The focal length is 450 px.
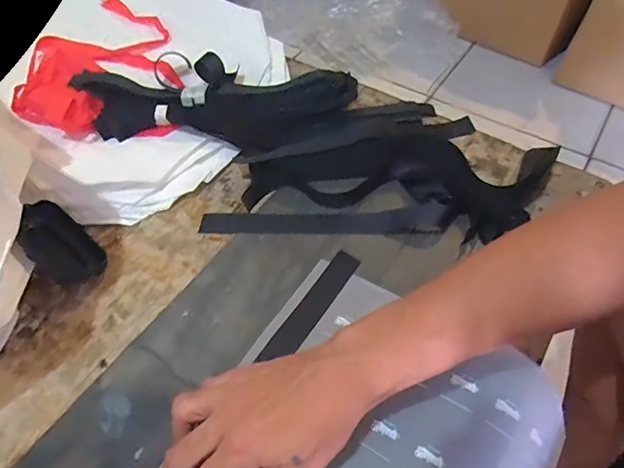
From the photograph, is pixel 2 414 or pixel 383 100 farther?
pixel 383 100

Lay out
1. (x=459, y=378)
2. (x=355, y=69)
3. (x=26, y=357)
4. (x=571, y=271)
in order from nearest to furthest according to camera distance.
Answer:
(x=571, y=271)
(x=459, y=378)
(x=26, y=357)
(x=355, y=69)

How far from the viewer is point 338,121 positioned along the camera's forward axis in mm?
532

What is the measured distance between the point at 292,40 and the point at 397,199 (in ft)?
3.46

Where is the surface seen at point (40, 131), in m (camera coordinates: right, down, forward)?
(-0.301, -0.114, 0.505)

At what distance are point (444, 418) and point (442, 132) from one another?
1.033 feet

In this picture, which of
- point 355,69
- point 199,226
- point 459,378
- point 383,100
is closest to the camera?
point 459,378

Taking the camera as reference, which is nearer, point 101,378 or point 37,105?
point 101,378

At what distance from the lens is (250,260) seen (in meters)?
0.46

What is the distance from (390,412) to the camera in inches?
13.88

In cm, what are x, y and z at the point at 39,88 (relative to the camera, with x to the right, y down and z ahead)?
(-30.9, -16.5, 51.5)

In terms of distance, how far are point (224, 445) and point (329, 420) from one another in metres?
0.07

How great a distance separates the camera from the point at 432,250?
0.45 metres

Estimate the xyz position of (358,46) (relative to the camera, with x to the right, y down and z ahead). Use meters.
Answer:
(0.147, -0.597, 1.448)

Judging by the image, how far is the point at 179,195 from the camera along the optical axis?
1.643 ft

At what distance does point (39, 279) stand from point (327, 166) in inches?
12.49

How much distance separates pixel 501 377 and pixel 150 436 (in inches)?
11.09

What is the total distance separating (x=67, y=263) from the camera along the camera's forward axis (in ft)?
1.47

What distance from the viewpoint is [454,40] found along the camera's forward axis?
4.308ft

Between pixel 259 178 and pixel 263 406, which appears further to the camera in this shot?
pixel 259 178

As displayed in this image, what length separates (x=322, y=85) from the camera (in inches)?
21.45

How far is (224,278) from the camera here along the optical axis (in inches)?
17.53
